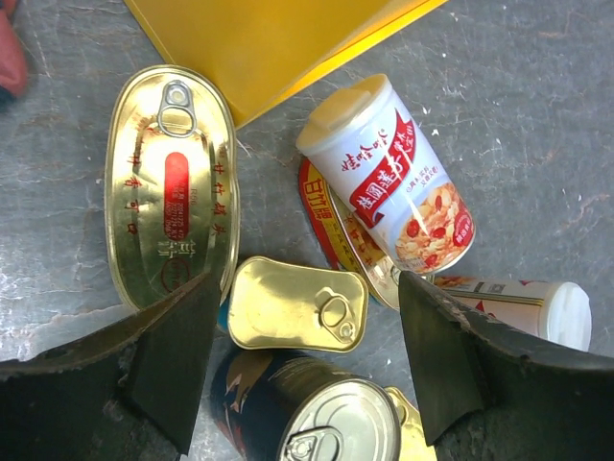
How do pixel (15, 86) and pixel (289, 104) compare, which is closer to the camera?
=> pixel (15, 86)
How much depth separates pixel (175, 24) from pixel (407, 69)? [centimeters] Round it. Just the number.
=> 16
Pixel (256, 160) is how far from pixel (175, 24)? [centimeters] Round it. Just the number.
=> 10
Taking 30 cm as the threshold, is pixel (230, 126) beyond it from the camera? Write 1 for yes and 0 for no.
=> 0
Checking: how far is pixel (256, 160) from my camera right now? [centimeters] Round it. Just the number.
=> 28
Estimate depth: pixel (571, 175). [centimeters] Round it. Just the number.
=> 54
